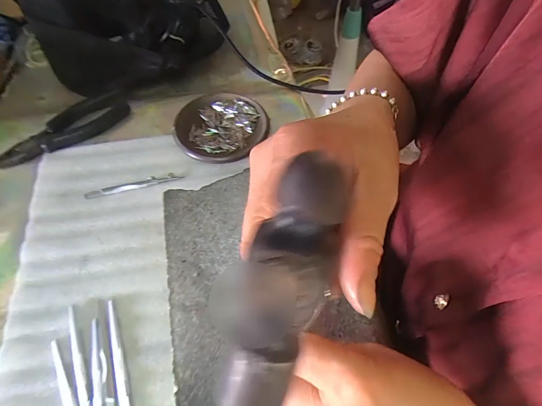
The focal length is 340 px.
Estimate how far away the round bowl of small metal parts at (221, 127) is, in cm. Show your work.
Opposite edges: (173, 127), (270, 127)
Actual span ≈ 12.1 cm
Span in the image = 270 − 173 = 97 px
Depth = focal length × actual span / span in the image = 340 × 12.1 / 97 = 42.4 cm
